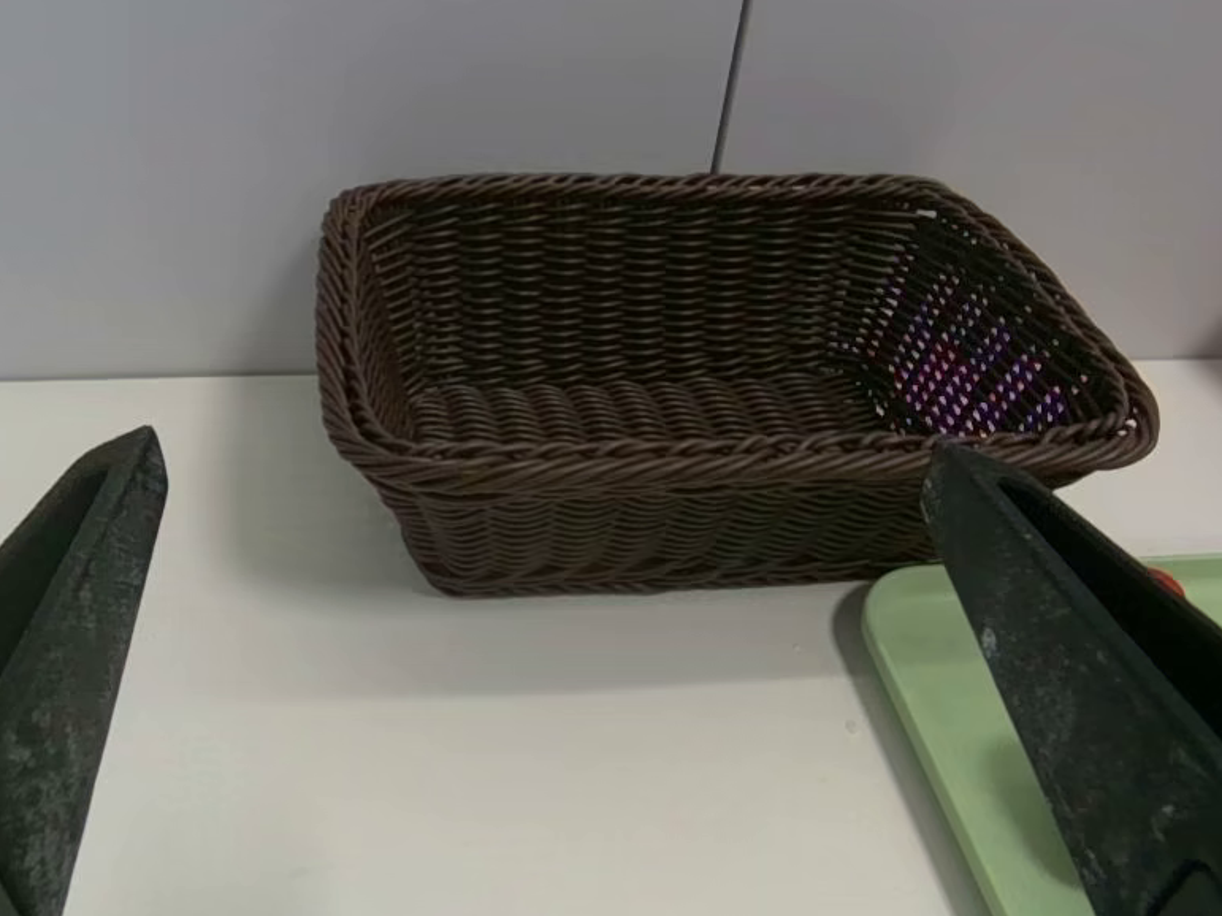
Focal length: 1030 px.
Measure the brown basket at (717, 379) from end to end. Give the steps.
Actual span: about 29.3 cm
Edge pixels: (320, 391), (1131, 364)
Span in the image = sqrt((1131 - 320)^2 + (391 - 364)^2) = 811 px
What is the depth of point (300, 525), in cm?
44.7
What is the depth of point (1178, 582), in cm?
42.9
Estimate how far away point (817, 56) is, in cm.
44.1
